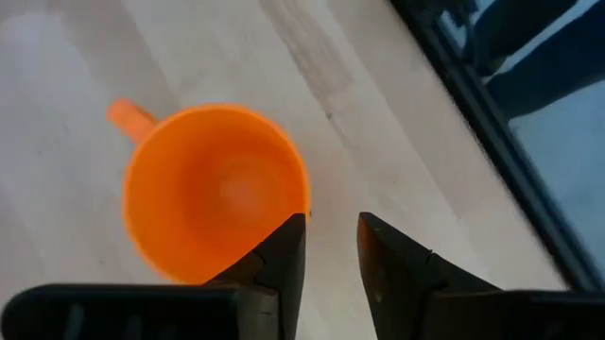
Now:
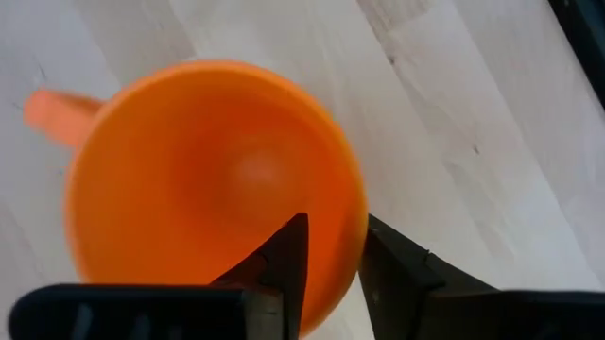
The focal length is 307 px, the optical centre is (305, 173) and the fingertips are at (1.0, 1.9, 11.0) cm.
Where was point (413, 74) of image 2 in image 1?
[345, 126]
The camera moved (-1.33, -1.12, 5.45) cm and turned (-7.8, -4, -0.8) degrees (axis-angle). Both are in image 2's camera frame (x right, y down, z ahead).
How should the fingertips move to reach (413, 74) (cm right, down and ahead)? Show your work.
Match in image 1: (345, 126)
Lens distortion: small
Without the rotation = (345, 126) rotated by (7.8, 4, 0.8) degrees = (370, 82)
Disparity in x = 370 - 413 = -43 px
Pixels from centre = 370 - 305 = 65 px
Depth = (focal length * move right - pixels from centre * move ahead) / disparity = (307 * (-1.33) - 65 * 5.45) / (-43) = (-408.31 - 354.25) / (-43) = -762.56 / (-43) = 17.7 cm
Right of the camera = (x - centre x) * depth / focal length = (413 - 305) * 17.7 / 307 = 6.2 cm
Down from the camera = (y - centre y) * depth / focal length = (74 - 173) * 17.7 / 307 = -5.7 cm
Offset = (right, down, depth) - fingertips = (6.2, -5.7, 17.7) - (1.0, 1.9, 11.0) = (5.2, -7.6, 6.7) cm
Is that point where the fingertips would close? no
